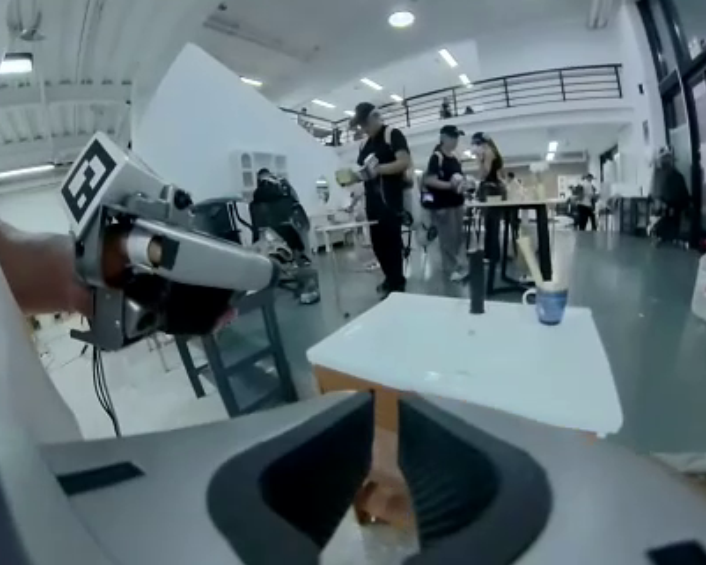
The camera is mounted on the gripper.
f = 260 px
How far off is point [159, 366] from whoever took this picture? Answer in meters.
2.00m
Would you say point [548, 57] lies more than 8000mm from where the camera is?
Nope
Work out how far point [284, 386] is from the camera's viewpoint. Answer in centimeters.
137cm
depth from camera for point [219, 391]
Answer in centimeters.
110cm
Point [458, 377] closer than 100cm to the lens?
Yep
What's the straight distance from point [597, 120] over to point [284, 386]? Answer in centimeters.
663cm
